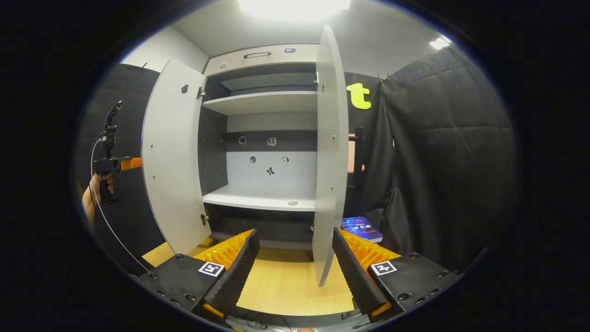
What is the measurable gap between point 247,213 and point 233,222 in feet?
0.34

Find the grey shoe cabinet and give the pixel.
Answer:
(269, 55)

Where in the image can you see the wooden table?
[285,285]

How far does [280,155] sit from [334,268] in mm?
661

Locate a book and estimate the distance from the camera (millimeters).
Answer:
(362, 229), 652 millimeters

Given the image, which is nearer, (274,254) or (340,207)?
(340,207)

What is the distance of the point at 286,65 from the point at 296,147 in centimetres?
43.3

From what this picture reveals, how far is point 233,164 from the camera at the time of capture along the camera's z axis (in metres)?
0.74

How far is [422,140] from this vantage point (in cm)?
59.9

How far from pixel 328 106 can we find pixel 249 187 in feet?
1.98

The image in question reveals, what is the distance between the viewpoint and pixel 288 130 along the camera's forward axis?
698mm

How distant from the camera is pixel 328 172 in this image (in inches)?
11.96

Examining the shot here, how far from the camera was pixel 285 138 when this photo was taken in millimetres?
713

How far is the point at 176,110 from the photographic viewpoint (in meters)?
0.34

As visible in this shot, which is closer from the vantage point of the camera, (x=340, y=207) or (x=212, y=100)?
(x=340, y=207)

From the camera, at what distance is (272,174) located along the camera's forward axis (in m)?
0.74

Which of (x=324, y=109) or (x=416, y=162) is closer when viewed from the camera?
(x=324, y=109)

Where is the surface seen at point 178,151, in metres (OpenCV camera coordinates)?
(-0.416, -0.074, 0.403)

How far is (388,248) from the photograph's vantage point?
2.684 ft

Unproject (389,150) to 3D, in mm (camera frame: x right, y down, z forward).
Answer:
(660, -153, 905)
